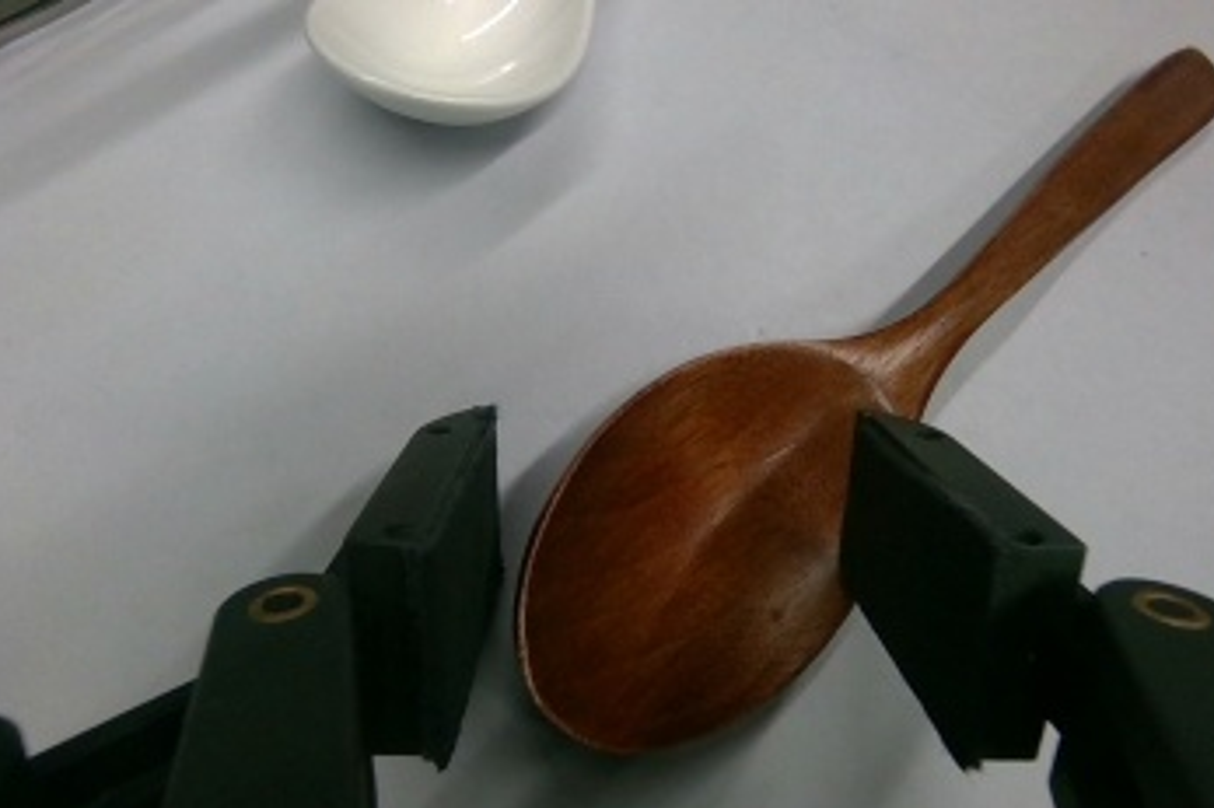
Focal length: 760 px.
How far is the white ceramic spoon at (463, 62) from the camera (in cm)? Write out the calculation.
Physical size: about 4.1 cm
Endpoints: (330, 62), (579, 62)
Apparent size = 579 - 330 = 249 px
Distance from the camera = focal length * physical size / apparent size = 760 * 4.1 / 249 = 12.5 cm
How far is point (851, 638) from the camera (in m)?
0.099
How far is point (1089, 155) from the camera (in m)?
0.147
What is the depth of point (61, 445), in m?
0.112
